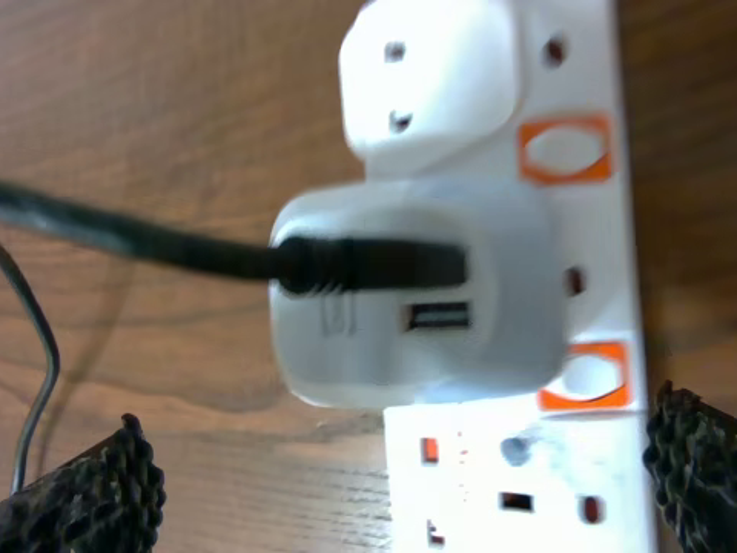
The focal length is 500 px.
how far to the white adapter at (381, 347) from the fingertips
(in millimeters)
21 mm.

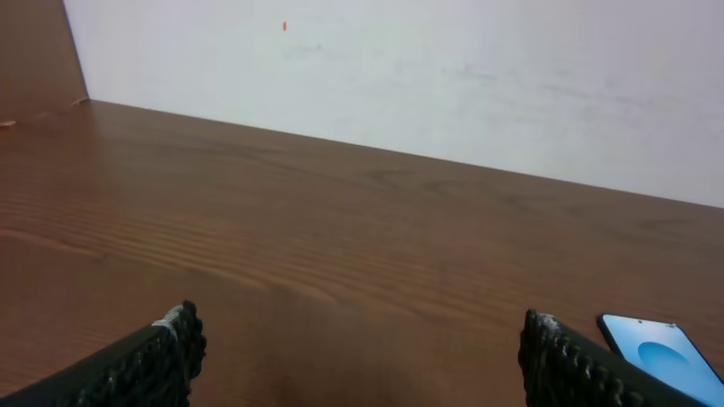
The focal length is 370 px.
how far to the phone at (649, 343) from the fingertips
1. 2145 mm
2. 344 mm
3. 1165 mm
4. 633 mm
2. 344 mm

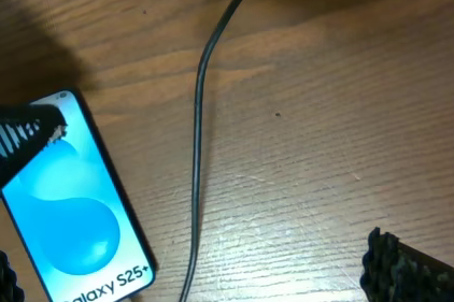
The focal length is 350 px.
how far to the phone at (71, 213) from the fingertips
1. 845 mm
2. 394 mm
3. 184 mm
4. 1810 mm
3. 184 mm

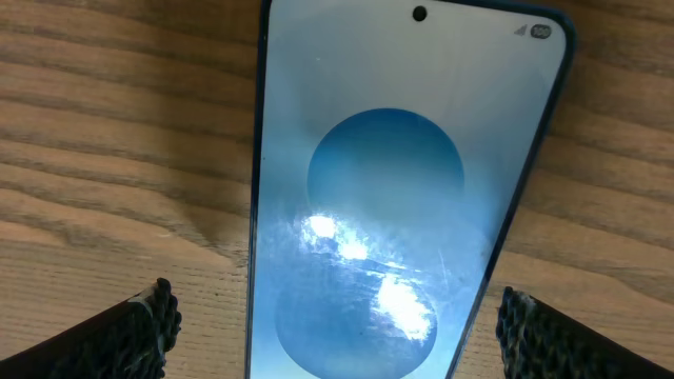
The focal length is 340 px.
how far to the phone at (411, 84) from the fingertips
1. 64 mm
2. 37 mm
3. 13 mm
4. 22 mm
1. 64 mm

